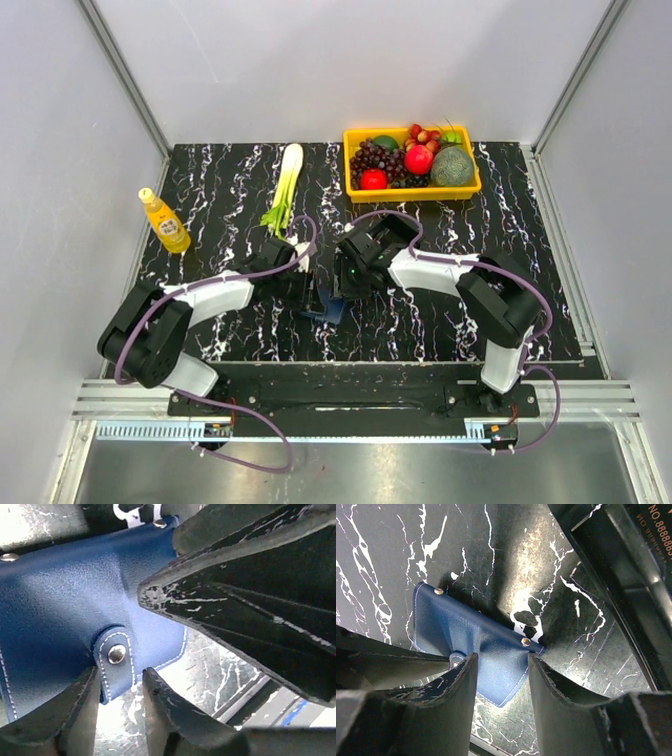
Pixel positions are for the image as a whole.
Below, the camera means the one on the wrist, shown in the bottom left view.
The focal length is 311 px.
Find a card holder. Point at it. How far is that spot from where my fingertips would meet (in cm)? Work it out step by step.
Where the fingertips would meet: at (119, 673), depth ≈ 14.9 cm
Card holder: at (50, 615), depth ≈ 12.2 cm
Forward = object depth - fingertip depth = 12.2 - 14.9 = -2.7 cm
Right of the fingertips ≈ -2.7 cm
Down from the fingertips ≈ -2.6 cm
Distance = √(forward² + right² + down²) = √((-2.7)² + (-2.7)² + (-2.6)²) = 4.6 cm
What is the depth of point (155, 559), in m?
0.146
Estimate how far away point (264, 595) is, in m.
0.097
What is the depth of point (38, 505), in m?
0.120
